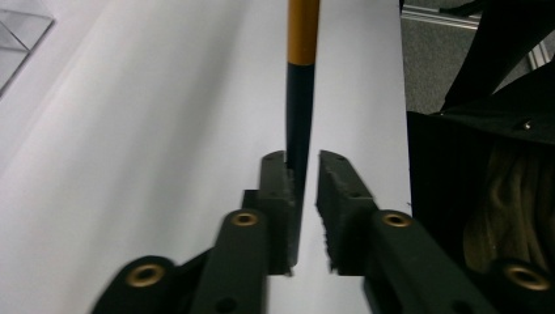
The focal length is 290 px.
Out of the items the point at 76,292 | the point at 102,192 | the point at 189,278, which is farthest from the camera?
the point at 102,192

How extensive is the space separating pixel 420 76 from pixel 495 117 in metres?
0.866

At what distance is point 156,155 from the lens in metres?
0.198

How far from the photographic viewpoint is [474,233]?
0.268 meters

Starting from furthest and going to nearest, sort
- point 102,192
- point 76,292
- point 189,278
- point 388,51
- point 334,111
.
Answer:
point 388,51 → point 334,111 → point 102,192 → point 76,292 → point 189,278

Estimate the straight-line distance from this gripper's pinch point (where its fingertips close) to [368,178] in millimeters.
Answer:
100

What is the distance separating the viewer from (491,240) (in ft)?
0.839

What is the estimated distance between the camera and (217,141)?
0.205 m

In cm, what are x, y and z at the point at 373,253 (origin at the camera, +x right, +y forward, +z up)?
(2.5, 7.4, -2.5)

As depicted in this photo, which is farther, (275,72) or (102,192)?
(275,72)

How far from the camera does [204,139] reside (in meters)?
0.205

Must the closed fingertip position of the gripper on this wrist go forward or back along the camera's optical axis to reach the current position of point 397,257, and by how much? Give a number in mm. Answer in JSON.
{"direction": "back", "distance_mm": 54}

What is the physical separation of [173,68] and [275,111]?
0.092 m

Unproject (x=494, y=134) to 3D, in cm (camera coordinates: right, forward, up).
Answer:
(23.7, 30.8, 2.5)

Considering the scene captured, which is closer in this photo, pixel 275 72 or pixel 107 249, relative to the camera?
pixel 107 249

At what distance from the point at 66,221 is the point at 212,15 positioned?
20.2 centimetres

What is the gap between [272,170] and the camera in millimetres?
93

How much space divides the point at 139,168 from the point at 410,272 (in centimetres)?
18.4

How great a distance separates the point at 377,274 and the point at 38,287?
19.0 cm

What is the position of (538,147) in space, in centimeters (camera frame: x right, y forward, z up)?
(26.1, 28.2, 1.0)

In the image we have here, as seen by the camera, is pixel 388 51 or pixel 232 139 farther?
pixel 388 51

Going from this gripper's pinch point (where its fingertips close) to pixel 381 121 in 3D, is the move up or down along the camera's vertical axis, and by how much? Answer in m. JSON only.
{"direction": "up", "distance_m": 0.035}

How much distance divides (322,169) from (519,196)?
0.260 m

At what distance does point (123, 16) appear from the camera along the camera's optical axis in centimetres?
25.3

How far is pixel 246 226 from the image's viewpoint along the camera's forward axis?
69mm

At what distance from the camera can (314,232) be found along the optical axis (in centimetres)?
18.1

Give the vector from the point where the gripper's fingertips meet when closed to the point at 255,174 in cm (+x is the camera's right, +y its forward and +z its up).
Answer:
(-2.4, 8.2, -0.5)
